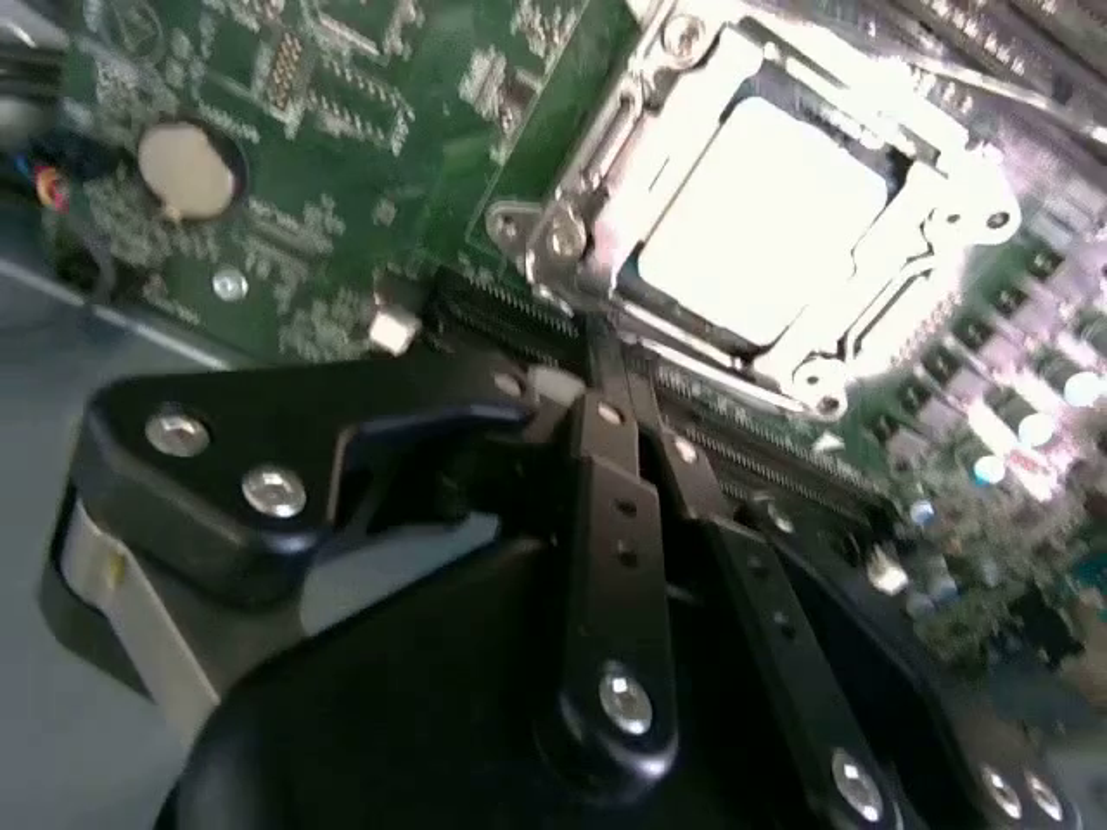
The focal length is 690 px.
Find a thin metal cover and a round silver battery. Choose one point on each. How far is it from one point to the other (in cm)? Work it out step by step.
Thin metal cover: at (971, 210), depth ≈ 14.7 cm
Round silver battery: at (187, 168), depth ≈ 14.6 cm
Difference in the image plane ≈ 16.9 cm
Depth difference = 14.7 − 14.6 = 0.1 cm
Distance = √(difference in the image plane² + depth difference²) = √(16.9² + 0.1²) = 16.9 cm
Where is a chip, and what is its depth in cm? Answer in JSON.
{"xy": [763, 217], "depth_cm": 14.5}
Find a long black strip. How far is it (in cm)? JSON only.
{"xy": [519, 322], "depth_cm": 16.7}
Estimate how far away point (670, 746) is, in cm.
6.2
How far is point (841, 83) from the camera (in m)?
0.14
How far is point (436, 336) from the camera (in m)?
0.17
